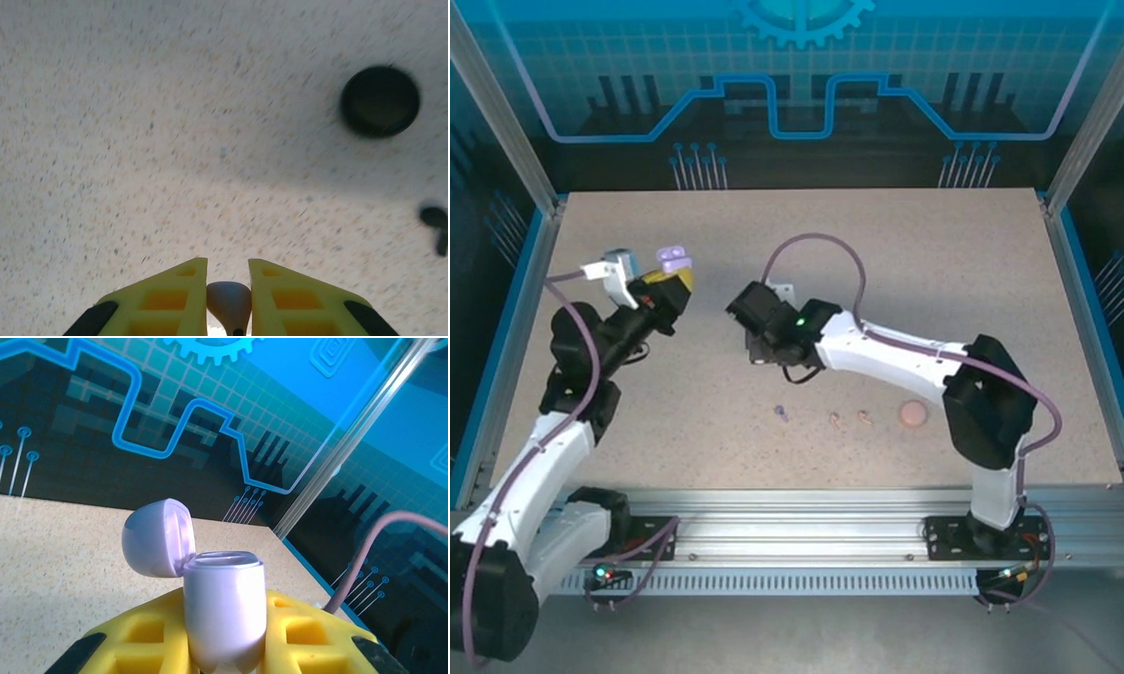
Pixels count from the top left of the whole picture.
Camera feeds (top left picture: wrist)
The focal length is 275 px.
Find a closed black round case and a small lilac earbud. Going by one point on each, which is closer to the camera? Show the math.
Closed black round case: pixel (380, 99), depth ≈ 17.8 cm
Small lilac earbud: pixel (229, 300), depth ≈ 9.0 cm
Comparison: 9.0 < 17.8
Closer: small lilac earbud
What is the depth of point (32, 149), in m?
0.24
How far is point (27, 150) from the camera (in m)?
0.24
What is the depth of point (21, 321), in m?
0.23
